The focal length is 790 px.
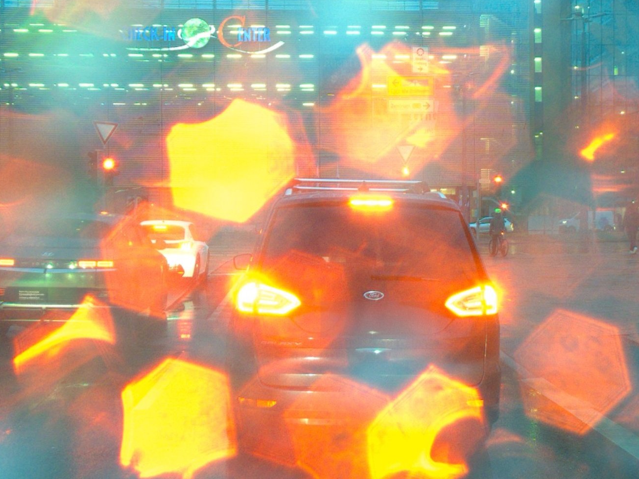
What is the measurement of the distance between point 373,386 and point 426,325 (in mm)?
459

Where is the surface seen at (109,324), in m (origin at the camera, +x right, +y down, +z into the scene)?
(-2.60, 1.01, 9.98)

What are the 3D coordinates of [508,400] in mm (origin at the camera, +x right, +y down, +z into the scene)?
(1124, 917, 4686)

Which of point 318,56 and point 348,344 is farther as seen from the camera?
point 318,56

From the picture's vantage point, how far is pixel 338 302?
186 inches

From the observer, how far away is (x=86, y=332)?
990 cm

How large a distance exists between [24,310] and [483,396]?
6.78 meters

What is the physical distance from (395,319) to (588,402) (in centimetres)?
308

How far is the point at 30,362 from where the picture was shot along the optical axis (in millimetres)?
9771

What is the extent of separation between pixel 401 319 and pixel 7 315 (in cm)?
664

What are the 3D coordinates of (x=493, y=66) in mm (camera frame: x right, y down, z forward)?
(5895, -5593, 26406)

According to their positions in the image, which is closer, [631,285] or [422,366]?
[422,366]

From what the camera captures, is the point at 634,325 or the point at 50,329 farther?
the point at 634,325

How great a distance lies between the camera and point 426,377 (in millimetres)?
4651

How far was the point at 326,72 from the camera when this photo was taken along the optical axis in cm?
2696

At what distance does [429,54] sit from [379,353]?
23.5 m

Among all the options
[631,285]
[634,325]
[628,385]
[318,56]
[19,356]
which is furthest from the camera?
[318,56]

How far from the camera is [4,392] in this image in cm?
967

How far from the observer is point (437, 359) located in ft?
15.3

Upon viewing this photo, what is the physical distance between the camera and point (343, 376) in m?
4.63

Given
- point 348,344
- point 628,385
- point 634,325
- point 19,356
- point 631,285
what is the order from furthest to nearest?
1. point 631,285
2. point 634,325
3. point 19,356
4. point 628,385
5. point 348,344

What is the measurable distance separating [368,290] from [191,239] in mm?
13857

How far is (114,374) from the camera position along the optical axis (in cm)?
983
